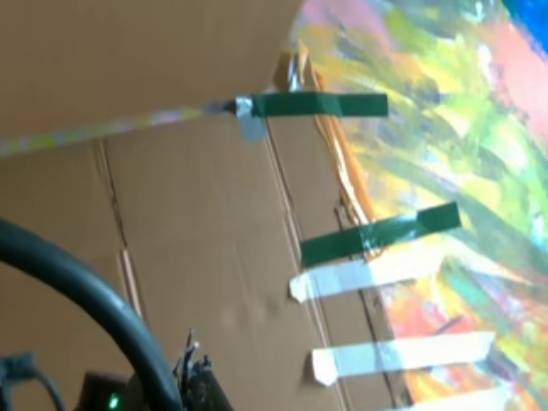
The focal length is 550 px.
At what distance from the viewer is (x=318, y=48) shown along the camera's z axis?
3.636 feet

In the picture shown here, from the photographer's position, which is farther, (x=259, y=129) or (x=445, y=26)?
(x=445, y=26)

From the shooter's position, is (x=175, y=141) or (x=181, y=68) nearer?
(x=181, y=68)

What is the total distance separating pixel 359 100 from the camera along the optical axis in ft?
3.618

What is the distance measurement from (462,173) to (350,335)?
383 millimetres

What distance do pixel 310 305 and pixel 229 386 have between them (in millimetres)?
199

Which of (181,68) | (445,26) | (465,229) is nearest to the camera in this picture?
(181,68)

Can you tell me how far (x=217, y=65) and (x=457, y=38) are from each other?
58.0 cm

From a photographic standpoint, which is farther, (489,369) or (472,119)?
(472,119)

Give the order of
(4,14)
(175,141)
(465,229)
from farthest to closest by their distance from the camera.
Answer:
(465,229) → (175,141) → (4,14)

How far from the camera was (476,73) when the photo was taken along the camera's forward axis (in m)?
1.170

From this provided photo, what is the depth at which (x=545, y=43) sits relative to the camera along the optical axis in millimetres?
1218

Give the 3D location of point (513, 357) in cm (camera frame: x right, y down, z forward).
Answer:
(41.5, 26.9, 105.8)

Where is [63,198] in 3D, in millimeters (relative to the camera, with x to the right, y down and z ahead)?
(-374, -12, 932)

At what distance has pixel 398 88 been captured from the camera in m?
1.126

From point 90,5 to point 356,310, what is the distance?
0.682 m

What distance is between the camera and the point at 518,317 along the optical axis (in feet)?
3.532

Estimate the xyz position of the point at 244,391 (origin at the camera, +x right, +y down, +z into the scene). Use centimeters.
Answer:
(-5.3, 31.3, 93.5)

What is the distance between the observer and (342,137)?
1.078m

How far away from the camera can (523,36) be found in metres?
1.212

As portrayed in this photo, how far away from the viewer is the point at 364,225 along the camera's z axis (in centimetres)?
104.9

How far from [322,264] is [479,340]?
308 millimetres

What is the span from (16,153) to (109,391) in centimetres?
69.6
